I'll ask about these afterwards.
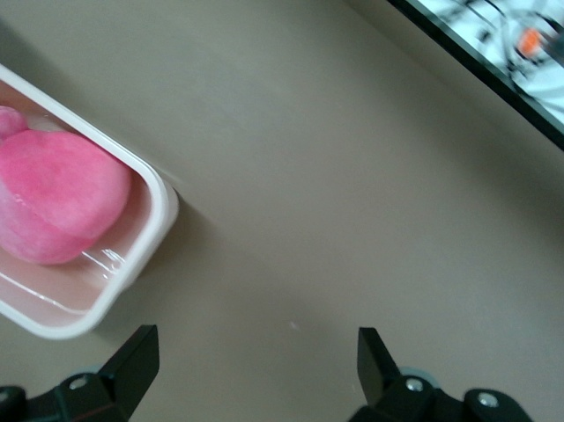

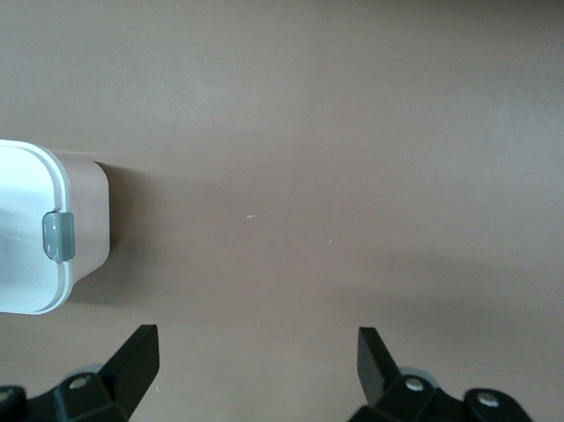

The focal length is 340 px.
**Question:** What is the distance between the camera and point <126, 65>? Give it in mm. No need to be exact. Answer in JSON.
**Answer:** {"value_mm": 556}

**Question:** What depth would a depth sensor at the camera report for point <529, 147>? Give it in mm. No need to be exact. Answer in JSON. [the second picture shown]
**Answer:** {"value_mm": 517}

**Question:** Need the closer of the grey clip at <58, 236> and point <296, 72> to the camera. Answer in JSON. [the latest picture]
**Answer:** {"value": "grey clip at <58, 236>"}

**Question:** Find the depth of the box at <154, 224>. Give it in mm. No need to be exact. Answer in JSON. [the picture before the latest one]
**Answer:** {"value_mm": 379}

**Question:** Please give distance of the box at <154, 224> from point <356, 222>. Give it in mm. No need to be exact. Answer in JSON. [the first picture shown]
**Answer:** {"value_mm": 298}

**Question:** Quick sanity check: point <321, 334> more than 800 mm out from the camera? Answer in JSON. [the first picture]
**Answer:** {"value": false}

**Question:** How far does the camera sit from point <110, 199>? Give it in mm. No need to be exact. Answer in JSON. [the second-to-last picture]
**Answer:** {"value_mm": 417}

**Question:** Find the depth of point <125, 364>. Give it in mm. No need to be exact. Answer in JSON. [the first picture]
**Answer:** {"value_mm": 118}

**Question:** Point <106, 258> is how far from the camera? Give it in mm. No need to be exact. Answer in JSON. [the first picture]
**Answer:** {"value_mm": 518}

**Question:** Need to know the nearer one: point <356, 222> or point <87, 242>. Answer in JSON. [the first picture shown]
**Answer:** {"value": "point <87, 242>"}

